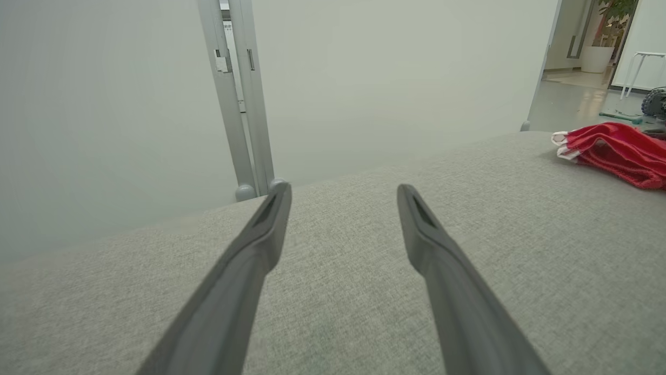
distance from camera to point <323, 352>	13 cm
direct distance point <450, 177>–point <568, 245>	13 cm
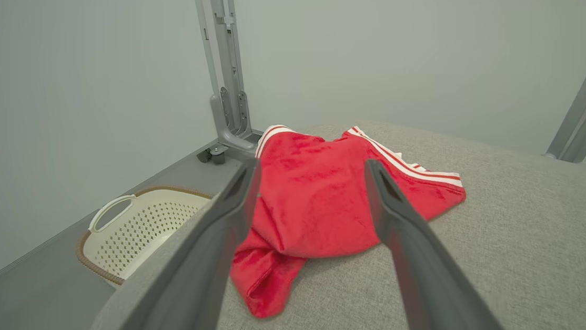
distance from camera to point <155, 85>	74 cm
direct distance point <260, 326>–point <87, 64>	68 cm
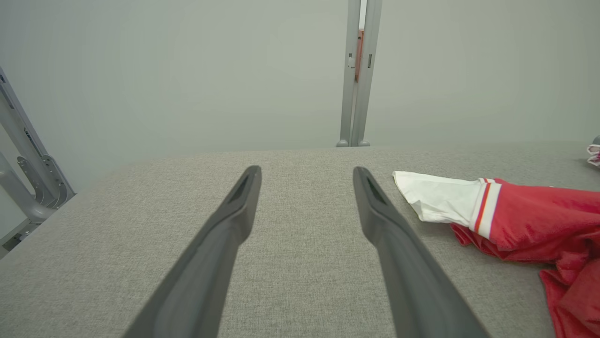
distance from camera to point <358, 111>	71 cm
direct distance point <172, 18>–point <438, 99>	77 cm
